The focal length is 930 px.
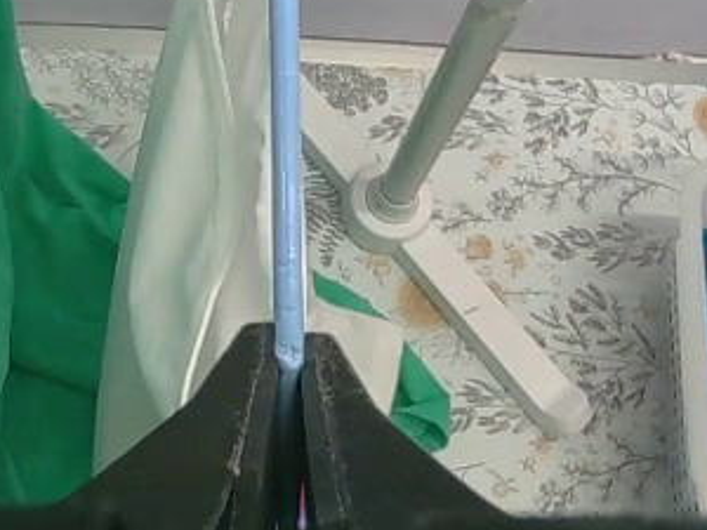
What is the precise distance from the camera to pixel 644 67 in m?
0.738

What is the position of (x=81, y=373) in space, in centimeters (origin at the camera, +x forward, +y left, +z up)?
(51.4, 15.3, -6.1)

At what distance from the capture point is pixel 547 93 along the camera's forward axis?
701 millimetres

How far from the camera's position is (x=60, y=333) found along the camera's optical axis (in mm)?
528

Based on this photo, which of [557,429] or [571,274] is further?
[571,274]

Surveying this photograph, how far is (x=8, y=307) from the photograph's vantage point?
385 millimetres

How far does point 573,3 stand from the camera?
684 mm

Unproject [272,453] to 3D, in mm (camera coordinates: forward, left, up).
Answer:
(92, 8, -19)

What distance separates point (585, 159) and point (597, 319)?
0.123 m

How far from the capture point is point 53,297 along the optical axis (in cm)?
54.7

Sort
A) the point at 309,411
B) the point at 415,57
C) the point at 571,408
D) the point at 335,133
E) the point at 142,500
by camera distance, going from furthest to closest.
the point at 415,57 → the point at 335,133 → the point at 571,408 → the point at 309,411 → the point at 142,500

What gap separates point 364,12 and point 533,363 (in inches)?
10.96

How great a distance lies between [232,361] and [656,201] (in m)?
0.614

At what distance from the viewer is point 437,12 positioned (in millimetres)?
679

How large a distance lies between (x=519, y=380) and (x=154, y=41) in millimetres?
346

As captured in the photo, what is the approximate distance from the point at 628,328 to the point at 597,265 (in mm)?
48

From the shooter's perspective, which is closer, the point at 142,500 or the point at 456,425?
the point at 142,500

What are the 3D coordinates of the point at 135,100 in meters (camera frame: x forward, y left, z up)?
(0.626, 0.150, 0.114)

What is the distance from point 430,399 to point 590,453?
116 mm

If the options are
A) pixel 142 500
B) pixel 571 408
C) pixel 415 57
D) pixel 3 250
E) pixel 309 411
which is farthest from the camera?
pixel 415 57

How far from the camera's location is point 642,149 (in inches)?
27.61

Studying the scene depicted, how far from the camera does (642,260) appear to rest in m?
0.667

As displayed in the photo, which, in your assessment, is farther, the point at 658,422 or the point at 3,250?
the point at 658,422
